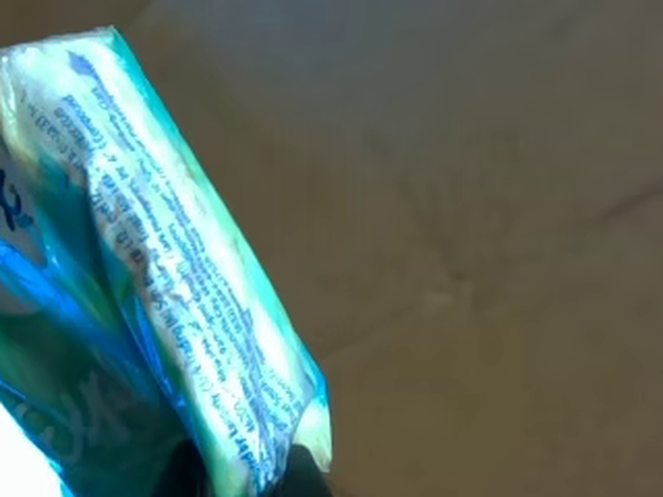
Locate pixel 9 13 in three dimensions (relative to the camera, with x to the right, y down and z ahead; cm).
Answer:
(-9.1, -6.6, 17.8)

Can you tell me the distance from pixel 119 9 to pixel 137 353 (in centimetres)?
12.8

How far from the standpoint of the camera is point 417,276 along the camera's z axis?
24.5cm

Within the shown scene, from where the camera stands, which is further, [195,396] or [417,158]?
[417,158]

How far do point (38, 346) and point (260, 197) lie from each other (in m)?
0.14

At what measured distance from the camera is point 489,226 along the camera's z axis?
0.23 m

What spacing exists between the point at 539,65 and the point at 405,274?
8.7cm

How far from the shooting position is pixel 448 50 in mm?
187

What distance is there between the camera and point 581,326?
0.26 metres

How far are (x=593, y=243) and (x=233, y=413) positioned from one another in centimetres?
18.4

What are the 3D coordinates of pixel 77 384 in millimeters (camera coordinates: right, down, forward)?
(-35, 19, 89)

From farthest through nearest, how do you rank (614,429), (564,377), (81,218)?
1. (614,429)
2. (564,377)
3. (81,218)

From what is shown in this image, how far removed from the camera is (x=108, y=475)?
0.306 feet

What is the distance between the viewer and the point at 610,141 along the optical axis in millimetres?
206

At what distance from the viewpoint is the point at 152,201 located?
3.18 inches

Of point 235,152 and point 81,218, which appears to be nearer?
point 81,218

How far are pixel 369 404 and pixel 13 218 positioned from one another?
237mm

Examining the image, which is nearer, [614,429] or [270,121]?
[270,121]

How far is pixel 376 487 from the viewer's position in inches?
13.74

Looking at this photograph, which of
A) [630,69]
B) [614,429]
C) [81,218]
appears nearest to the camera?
[81,218]

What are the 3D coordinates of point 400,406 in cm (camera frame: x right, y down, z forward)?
(2.9, 6.9, 30.0)

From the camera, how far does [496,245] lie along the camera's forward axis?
0.773 ft

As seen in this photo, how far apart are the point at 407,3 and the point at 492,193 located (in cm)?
7.1
